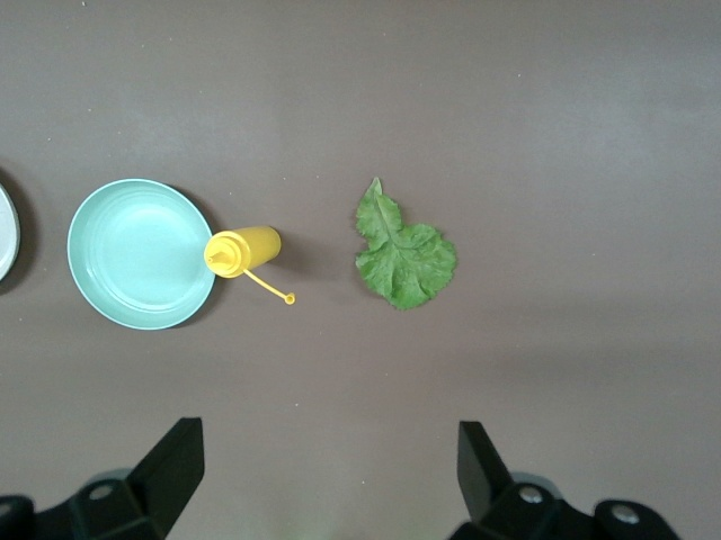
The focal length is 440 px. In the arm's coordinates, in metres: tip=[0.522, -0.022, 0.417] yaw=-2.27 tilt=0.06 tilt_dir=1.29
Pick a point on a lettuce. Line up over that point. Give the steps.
Lettuce: pixel (404, 250)
Spot straight below the gripper: (368, 274)
Offset right in the picture ≈ 0.047 m
Offset up in the picture ≈ 0.030 m
Picture right, in the arm's axes = (cos(yaw), sin(yaw)) = (cos(-2.27), sin(-2.27)) = (-0.644, -0.765)
Picture up, in the arm's axes = (-sin(yaw), cos(yaw)) = (0.765, -0.644)
Move = offset right × picture right + offset up × picture up = 0.047 × (-0.644, -0.765) + 0.030 × (0.765, -0.644) = (-0.007, -0.055) m
Target = tip + move = (0.522, -0.022) + (-0.007, -0.055) = (0.515, -0.077) m
Distance to move = √((-0.007)² + (-0.055)²) = 0.055 m
Already lined up (within 0.02 m)? 0.055 ≥ 0.02, so no
